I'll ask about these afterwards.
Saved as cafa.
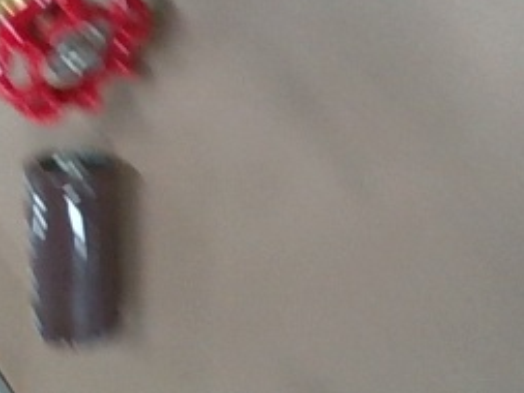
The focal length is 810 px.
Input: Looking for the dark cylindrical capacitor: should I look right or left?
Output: left
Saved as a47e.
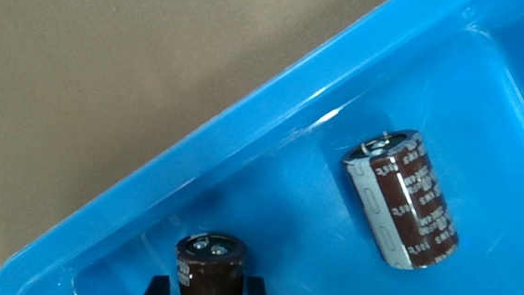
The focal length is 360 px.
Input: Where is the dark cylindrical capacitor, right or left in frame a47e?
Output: right
